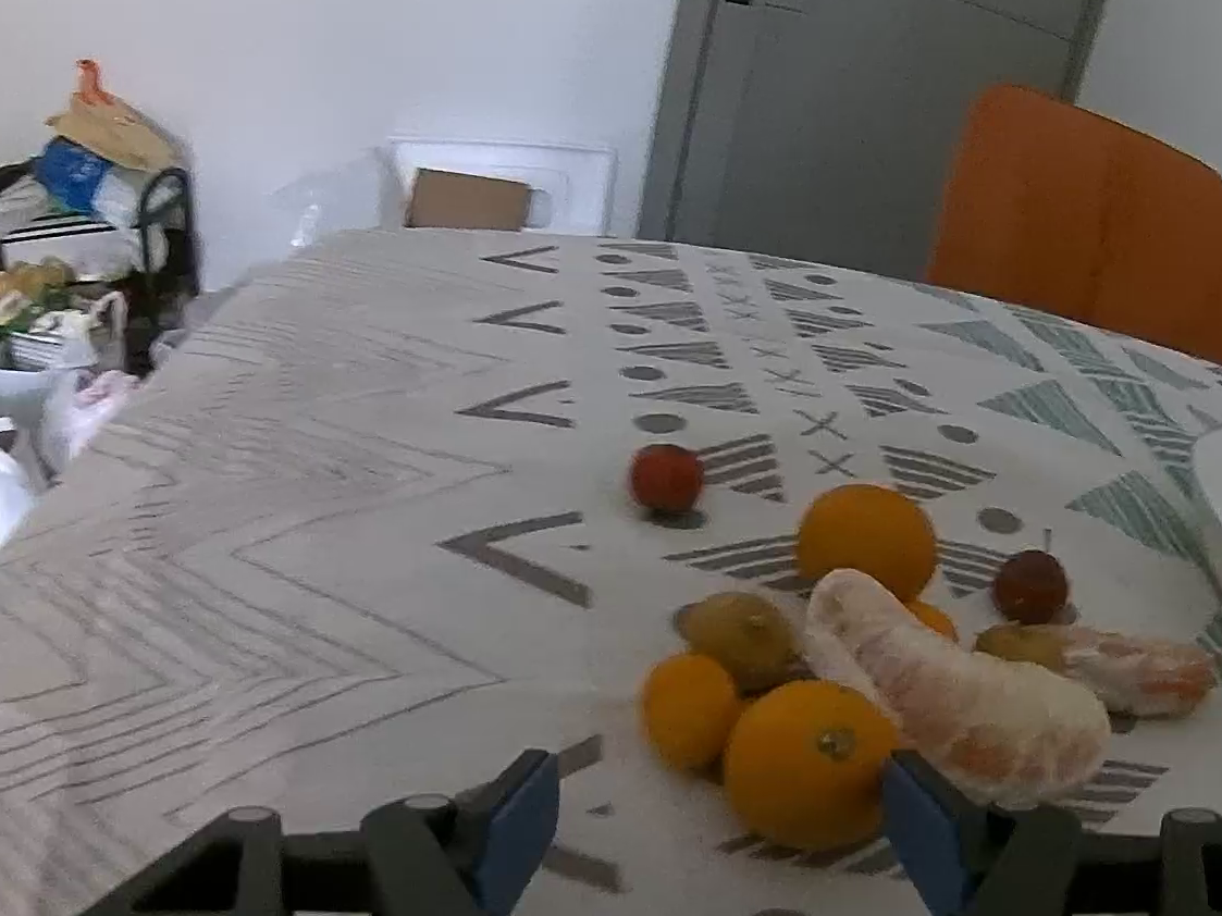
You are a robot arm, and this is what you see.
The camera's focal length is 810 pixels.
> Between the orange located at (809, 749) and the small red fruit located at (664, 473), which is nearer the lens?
The orange sits closer.
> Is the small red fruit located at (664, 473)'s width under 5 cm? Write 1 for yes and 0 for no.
1
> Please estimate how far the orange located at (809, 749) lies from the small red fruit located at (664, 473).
Close to 11.5 cm.
